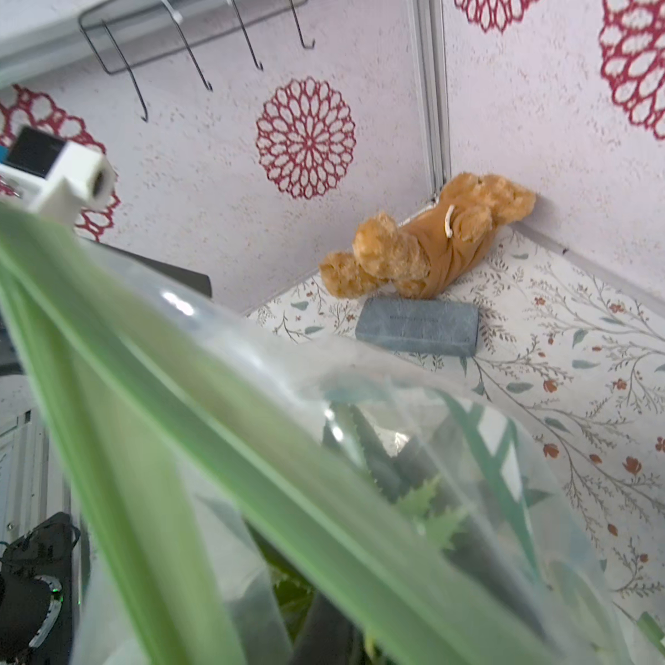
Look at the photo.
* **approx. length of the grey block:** 16.2 centimetres.
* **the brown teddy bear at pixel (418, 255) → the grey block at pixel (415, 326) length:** 8.8 centimetres.
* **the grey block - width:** 6.9 centimetres.
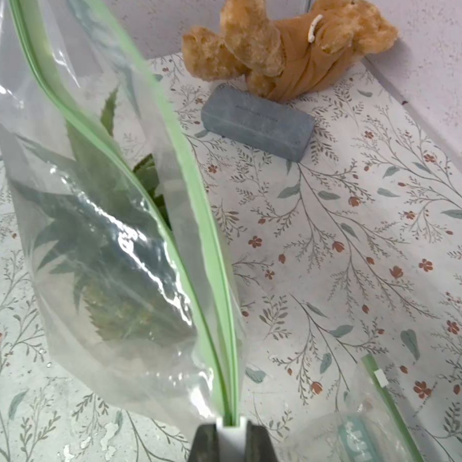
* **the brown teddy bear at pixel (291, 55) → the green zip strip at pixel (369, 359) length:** 38.5 centimetres.
